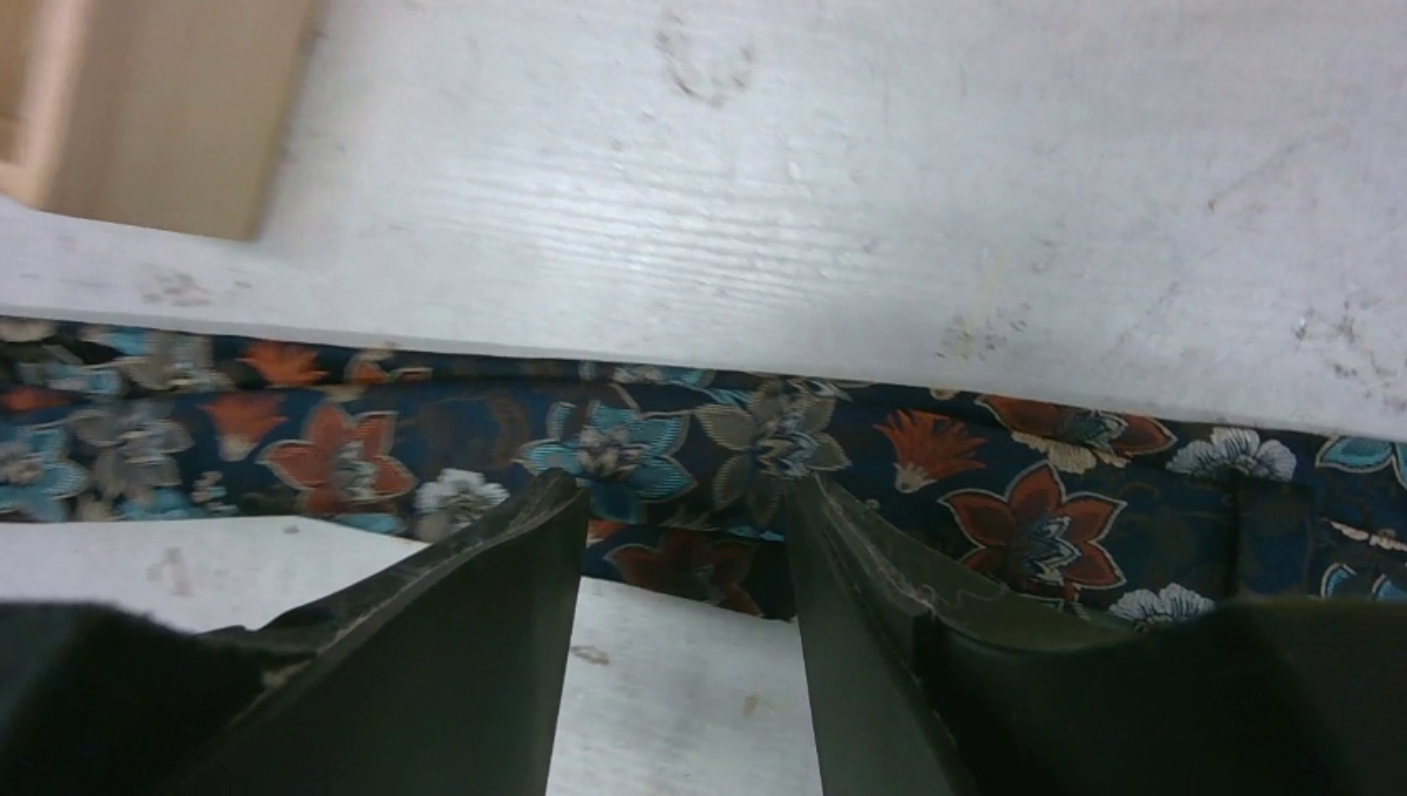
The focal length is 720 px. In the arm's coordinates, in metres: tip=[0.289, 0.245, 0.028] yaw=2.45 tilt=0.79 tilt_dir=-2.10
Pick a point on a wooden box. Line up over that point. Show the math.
Wooden box: pixel (148, 83)
Where the gripper would land: (692, 475)
Offset right in the picture: about -0.107 m
Offset up in the picture: about 0.081 m
Picture right, in the arm's axes = (cos(yaw), sin(yaw)) = (cos(2.45), sin(2.45)) = (-0.770, 0.638)
Picture up, in the arm's axes = (-sin(yaw), cos(yaw)) = (-0.638, -0.770)
Move = offset right * picture right + offset up * picture up = -0.107 * (-0.770, 0.638) + 0.081 * (-0.638, -0.770) = (0.031, -0.131) m
Target = tip + move = (0.289, 0.245) + (0.031, -0.131) = (0.320, 0.114) m
Distance to move = sqrt(0.031^2 + (-0.131)^2) = 0.135 m
Already lined up (within 0.02 m)? 0.135 >= 0.02, so no
